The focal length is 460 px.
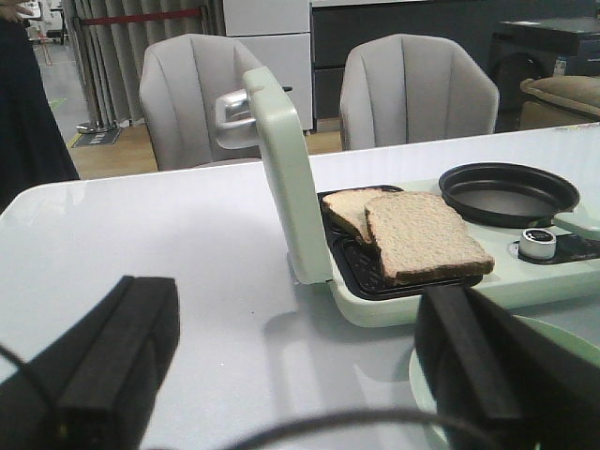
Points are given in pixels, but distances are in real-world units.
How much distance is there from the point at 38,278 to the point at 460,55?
125.1cm

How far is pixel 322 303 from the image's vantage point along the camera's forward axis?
0.52m

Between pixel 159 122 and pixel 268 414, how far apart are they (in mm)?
1335

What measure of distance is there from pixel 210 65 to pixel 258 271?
1.28 meters

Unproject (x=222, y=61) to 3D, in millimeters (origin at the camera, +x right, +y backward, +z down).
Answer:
(-285, -1684, -521)

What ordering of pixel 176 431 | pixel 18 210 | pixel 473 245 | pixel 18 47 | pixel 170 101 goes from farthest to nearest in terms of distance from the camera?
pixel 18 47
pixel 170 101
pixel 18 210
pixel 473 245
pixel 176 431

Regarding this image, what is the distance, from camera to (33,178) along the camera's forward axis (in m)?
1.99

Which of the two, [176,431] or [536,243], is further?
[536,243]

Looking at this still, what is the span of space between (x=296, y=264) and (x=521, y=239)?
0.25 m

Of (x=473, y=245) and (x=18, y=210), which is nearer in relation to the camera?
(x=473, y=245)

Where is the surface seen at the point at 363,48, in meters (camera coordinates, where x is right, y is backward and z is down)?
(0.189, -1.397, -0.472)

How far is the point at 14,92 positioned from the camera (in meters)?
1.85

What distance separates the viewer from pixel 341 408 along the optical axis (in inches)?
15.58

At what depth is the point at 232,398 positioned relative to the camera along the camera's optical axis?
1.353ft

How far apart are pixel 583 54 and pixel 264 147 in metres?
1.96

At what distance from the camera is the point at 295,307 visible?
0.52 metres

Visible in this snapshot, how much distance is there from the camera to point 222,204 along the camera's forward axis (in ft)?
2.51

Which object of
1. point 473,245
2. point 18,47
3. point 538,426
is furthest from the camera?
point 18,47

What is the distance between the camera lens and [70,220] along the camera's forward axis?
0.74 metres

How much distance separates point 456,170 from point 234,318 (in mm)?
368

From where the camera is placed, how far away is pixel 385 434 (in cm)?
37.1

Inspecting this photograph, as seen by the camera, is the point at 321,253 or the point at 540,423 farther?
the point at 321,253

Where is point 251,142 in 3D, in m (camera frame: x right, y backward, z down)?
(-0.041, -0.387, -0.052)
